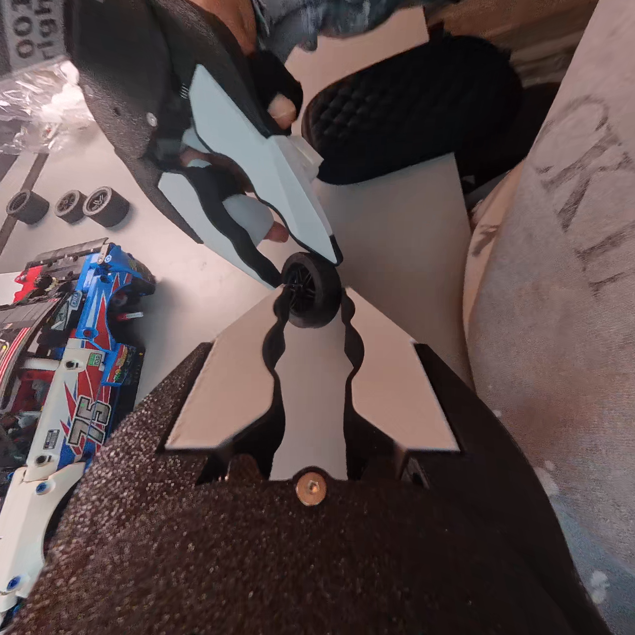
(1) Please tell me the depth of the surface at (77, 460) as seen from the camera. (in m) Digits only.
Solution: 0.193
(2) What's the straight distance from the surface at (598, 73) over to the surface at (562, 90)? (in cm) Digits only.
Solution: 2.2
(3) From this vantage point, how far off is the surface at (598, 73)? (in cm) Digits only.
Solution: 10.7
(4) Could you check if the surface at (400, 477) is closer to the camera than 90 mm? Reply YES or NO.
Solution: YES
